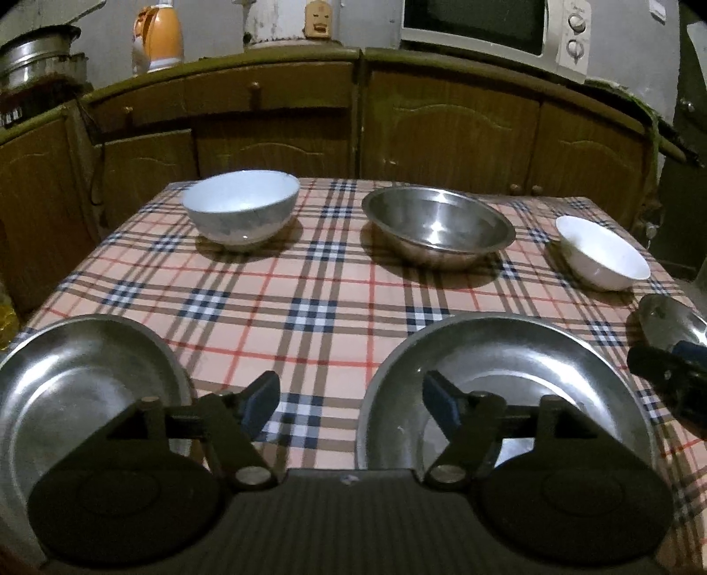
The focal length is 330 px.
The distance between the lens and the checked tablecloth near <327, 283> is 31.6 centimetres.
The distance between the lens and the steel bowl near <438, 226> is 39.3 centimetres.
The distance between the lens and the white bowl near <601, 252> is 37.5 centimetres.
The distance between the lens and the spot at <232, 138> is 65.3 centimetres.
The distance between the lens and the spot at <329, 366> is 24.1 centimetres.
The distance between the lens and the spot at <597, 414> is 19.4 centimetres.
